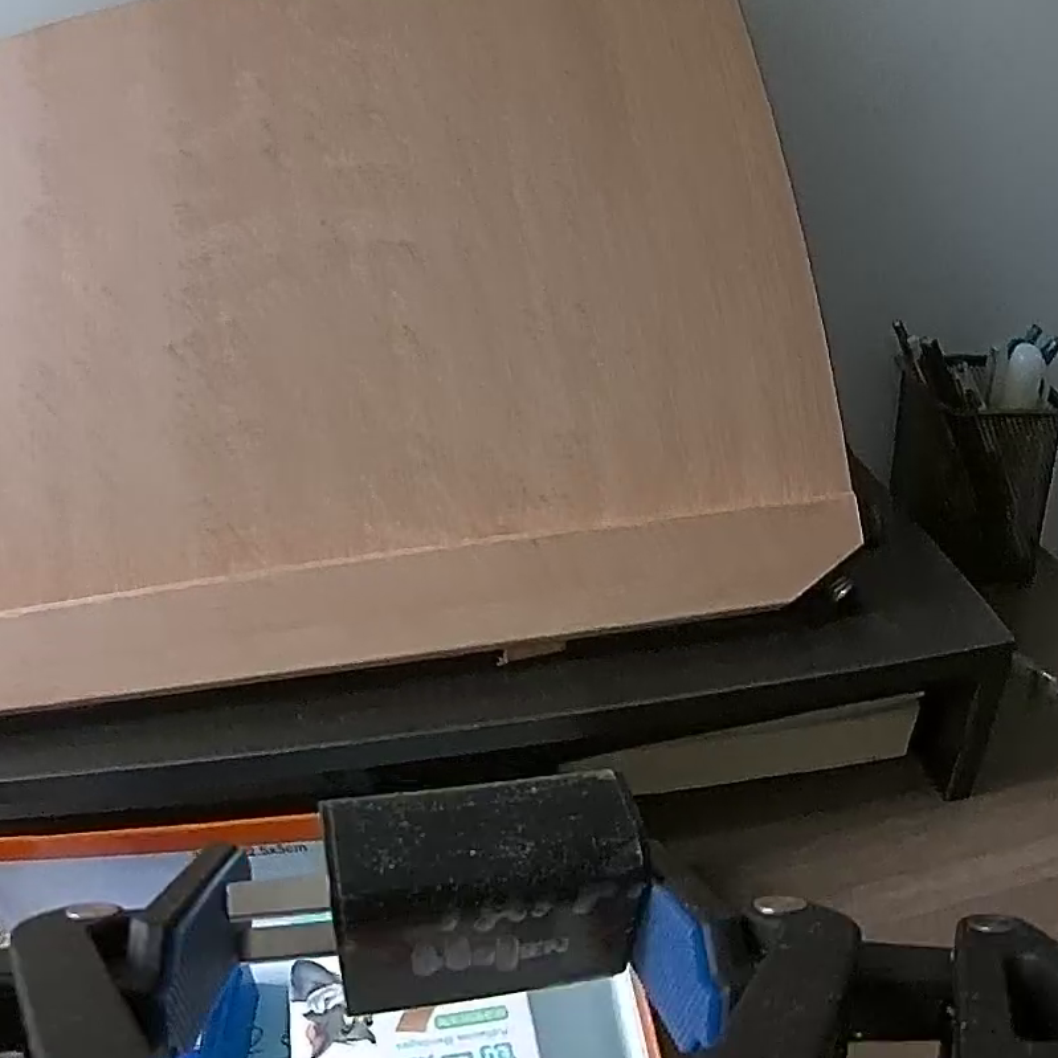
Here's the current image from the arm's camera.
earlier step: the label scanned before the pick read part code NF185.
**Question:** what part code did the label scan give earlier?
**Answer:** nf185

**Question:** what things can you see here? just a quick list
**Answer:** wooden board, black stand, pen holder with pens, black block, gripper with blue pads, open box

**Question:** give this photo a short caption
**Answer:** a gripper holding a scuffed black block in front of a tilted wooden board.

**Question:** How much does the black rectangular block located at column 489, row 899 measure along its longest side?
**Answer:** 0.039m

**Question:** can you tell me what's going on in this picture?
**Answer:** a gripper with blue pads is holding a worn black block over an open box with an orange edge, with a big tilted wooden board on a black stand behind it.

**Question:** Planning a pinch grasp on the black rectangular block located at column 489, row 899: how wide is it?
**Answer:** 0.027m

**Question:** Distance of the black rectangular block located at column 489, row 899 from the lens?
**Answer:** 0.114m

